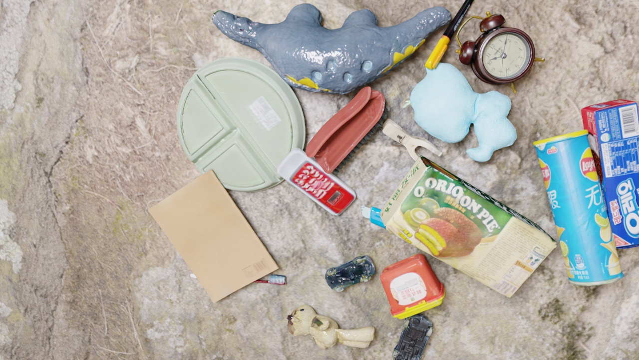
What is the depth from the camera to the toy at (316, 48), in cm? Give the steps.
Edge pixels: (212, 17), (447, 23)
Physical size parallel to the image plane ~ 35.1 cm
Size in pixels = sqrt((447 - 212)**2 + (23 - 17)**2) = 235 px
Focal length ~ 460 px
Depth = focal length * physical size / size in pixels = 460 * 35.1 / 235 = 68.7 cm
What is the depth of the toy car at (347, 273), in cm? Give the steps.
Edge pixels: (326, 283), (374, 264)
Physical size parallel to the image plane ~ 8.8 cm
Size in pixels = sqrt((374 - 326)**2 + (283 - 264)**2) = 52 px
Depth = focal length * physical size / size in pixels = 460 * 8.8 / 52 = 77.8 cm
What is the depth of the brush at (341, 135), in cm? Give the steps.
Edge pixels: (382, 94), (317, 162)
Physical size parallel to the image plane ~ 14.5 cm
Size in pixels = sqrt((382 - 317)**2 + (162 - 94)**2) = 94 px
Depth = focal length * physical size / size in pixels = 460 * 14.5 / 94 = 71.0 cm
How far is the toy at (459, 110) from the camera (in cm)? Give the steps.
Edge pixels: (416, 84), (514, 142)
Physical size parallel to the image plane ~ 16.9 cm
Size in pixels = sqrt((514 - 416)**2 + (142 - 84)**2) = 114 px
Depth = focal length * physical size / size in pixels = 460 * 16.9 / 114 = 68.2 cm
